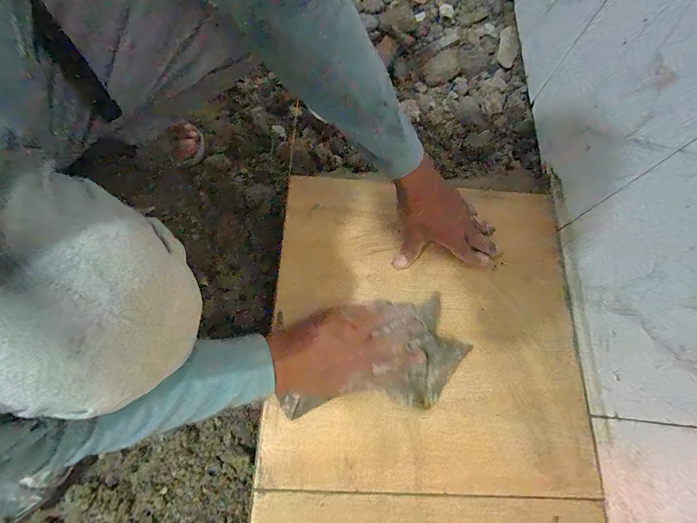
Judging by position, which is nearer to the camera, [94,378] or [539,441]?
[94,378]

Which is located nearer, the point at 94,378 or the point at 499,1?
the point at 94,378

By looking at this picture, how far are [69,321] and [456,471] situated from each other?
16.06 inches

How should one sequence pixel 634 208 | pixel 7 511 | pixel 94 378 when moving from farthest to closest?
pixel 634 208, pixel 7 511, pixel 94 378

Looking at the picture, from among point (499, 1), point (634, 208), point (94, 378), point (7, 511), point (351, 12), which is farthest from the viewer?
point (499, 1)

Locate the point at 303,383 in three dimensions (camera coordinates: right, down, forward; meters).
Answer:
(-0.052, 0.141, 0.393)

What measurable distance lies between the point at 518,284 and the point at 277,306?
33.2 cm

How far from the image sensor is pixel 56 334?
14.7cm

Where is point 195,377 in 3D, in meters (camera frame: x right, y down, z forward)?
(-0.141, 0.106, 0.315)

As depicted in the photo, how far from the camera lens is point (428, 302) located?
45.4 cm

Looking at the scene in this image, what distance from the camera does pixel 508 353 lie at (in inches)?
17.31

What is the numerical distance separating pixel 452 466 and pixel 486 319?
0.183 m

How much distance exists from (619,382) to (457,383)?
174 mm

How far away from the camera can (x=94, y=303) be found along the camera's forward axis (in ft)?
0.502

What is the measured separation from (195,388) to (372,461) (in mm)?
214

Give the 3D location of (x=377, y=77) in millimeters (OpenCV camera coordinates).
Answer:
(27, -174, 323)

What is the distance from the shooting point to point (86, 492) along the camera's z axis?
1.247 feet

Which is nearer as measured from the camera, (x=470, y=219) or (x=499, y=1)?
(x=470, y=219)

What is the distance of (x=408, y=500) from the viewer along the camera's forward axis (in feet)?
1.243

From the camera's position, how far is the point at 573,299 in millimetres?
459

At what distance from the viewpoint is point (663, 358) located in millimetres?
333

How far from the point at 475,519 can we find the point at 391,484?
4.00 inches

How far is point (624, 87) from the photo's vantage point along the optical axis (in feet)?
1.409
